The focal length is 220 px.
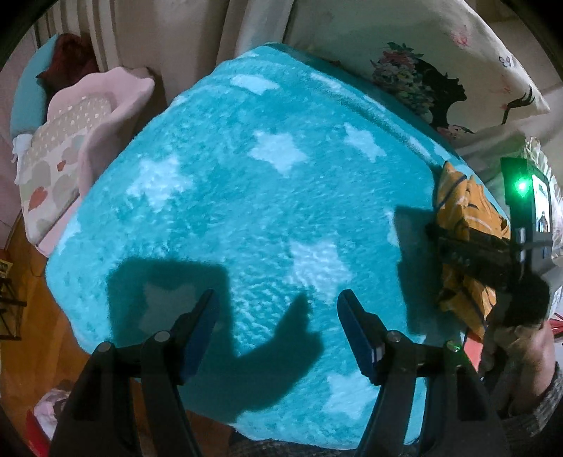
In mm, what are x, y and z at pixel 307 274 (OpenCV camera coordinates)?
(22, 28, 163)

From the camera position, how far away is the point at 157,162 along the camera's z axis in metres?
0.161

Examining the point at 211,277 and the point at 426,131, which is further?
the point at 426,131

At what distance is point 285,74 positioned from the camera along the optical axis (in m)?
0.230

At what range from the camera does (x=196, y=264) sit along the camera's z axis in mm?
146

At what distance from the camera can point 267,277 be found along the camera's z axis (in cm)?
15.5

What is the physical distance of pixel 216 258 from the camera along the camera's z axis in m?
0.151

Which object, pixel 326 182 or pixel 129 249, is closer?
pixel 129 249

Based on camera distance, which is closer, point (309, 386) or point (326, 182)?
point (309, 386)

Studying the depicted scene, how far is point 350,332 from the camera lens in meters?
0.091

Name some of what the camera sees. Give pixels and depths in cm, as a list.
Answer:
- blanket (246, 183): 17.5 cm

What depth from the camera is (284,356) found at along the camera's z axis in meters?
0.139

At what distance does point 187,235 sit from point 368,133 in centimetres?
24.1

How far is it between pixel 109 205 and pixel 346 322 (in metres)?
0.194

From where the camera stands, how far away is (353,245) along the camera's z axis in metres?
0.180

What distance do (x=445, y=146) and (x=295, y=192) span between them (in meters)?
0.357

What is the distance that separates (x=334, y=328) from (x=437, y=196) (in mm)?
227

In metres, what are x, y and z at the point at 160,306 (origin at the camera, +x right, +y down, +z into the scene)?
(-0.083, 0.048, 0.131)
